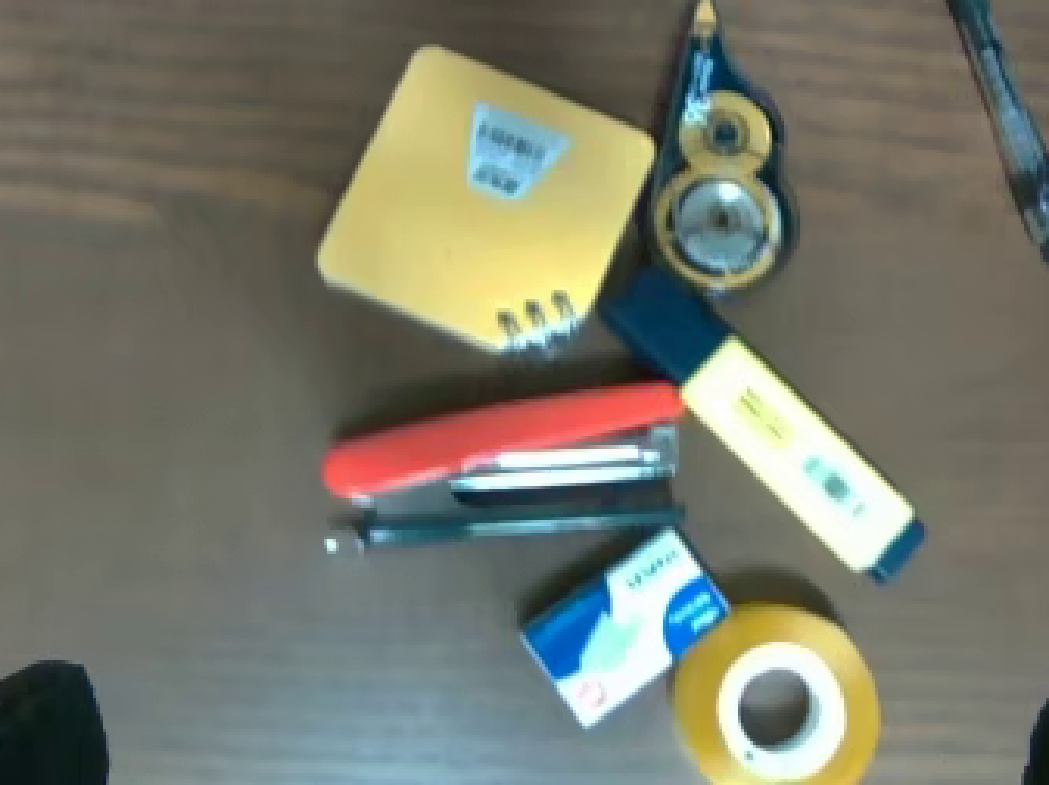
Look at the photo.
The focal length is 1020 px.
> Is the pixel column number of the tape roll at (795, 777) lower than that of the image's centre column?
no
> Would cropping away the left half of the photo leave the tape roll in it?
yes
